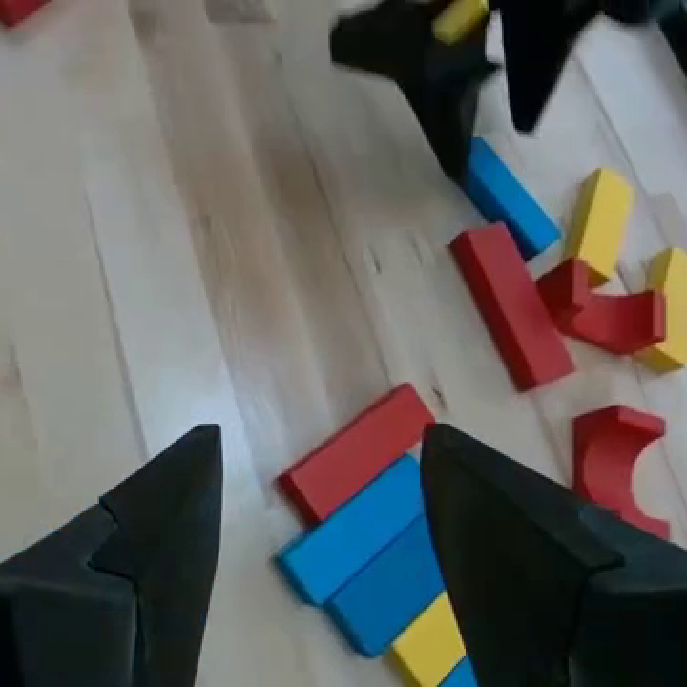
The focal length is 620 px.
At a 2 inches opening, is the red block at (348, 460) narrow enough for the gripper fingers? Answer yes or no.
Yes.

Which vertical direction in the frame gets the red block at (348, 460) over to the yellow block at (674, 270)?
Up.

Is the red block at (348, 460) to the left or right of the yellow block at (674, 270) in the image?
Left.

